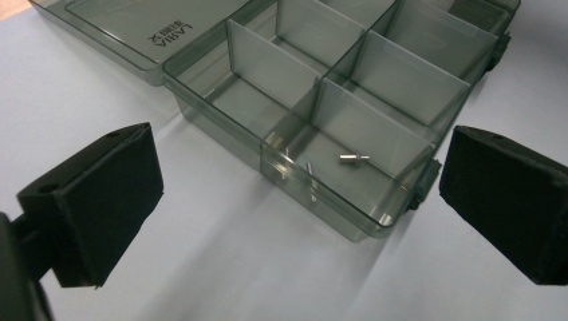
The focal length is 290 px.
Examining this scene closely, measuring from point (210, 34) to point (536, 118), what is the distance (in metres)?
0.225

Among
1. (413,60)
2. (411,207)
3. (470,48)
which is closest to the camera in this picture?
(411,207)

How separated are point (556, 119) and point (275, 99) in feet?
0.650

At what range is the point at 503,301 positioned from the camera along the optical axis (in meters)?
0.142

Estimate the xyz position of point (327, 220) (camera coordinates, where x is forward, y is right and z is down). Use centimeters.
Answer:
(14.8, 2.3, 3.1)

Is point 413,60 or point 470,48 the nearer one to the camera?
point 413,60

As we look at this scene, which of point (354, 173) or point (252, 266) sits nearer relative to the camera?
point (252, 266)

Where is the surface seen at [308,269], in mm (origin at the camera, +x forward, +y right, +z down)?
(142, 13, 54)

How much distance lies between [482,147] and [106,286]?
0.156m

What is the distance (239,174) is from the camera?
162mm

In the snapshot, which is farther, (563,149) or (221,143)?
(563,149)

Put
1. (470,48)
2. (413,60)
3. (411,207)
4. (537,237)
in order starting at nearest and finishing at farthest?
1. (537,237)
2. (411,207)
3. (413,60)
4. (470,48)

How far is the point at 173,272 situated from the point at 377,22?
17.7 centimetres

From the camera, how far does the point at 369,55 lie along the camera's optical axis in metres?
0.176

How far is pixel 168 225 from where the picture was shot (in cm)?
14.6

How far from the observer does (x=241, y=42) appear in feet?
0.541

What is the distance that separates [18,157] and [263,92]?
14.1 cm

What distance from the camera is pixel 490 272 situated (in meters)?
0.148

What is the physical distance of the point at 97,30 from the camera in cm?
19.9

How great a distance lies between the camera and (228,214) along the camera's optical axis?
151 mm

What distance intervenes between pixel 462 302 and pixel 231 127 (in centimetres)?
14.0

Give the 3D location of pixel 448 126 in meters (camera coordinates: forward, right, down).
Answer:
(0.141, 0.081, -0.016)

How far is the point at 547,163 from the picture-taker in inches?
2.47
